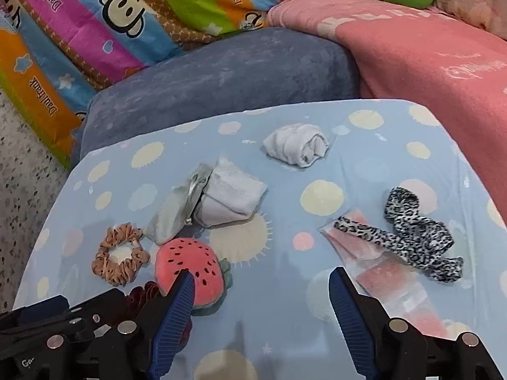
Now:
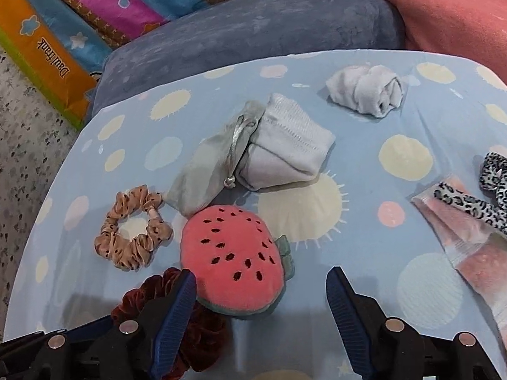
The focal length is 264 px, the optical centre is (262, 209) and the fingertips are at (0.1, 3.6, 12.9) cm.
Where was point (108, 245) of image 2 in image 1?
[102, 267]
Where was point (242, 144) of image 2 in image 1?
[196, 195]
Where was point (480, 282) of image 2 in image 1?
[373, 288]
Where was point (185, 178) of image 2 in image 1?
[158, 218]
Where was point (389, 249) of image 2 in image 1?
[299, 266]
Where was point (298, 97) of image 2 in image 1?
[242, 155]
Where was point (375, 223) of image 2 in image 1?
[291, 248]
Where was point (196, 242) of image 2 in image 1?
[165, 262]
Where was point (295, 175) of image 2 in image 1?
[234, 216]
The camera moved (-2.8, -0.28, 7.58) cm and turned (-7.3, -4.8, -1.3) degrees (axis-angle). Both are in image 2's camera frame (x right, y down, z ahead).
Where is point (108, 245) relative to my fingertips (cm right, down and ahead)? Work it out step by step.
Same point in image 1: (102, 267)
Lens distortion: too large to triangulate
Depth ≈ 18.9 cm
Right of the camera ≈ -12.6 cm
Down from the camera ≈ 3.0 cm
Offset = (right, down, depth) - fingertips = (-12.6, 3.0, 18.9) - (0.1, 3.6, 12.9) = (-12.7, -0.6, 6.0) cm
If I closed now, would that point be between the fingertips? no
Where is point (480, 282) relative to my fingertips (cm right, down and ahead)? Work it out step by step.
Same point in image 1: (373, 288)
Lens distortion: too large to triangulate
Depth ≈ 11.2 cm
Right of the camera ≈ 13.1 cm
Down from the camera ≈ 4.4 cm
Offset = (right, down, depth) - fingertips = (13.1, 4.4, 11.2) - (0.1, 3.6, 12.9) = (13.0, 0.8, -1.7) cm
If I closed now, would that point be between the fingertips? no
